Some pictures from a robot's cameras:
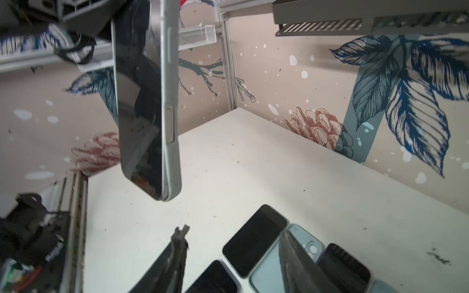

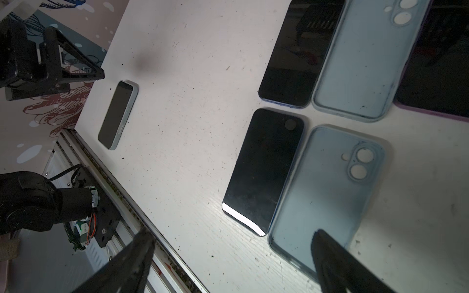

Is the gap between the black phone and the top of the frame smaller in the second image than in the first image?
Yes.
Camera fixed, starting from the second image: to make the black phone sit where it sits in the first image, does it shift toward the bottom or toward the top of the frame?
Toward the bottom.
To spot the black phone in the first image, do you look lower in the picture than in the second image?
Yes.
